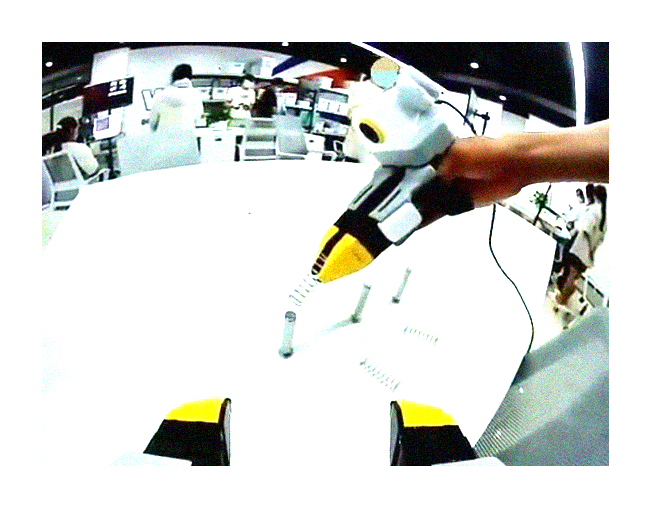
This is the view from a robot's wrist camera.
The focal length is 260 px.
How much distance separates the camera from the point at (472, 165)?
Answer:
around 193 millimetres
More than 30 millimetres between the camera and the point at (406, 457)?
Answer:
yep
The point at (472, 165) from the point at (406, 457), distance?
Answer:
around 219 millimetres
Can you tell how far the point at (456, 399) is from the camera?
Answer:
around 239 millimetres
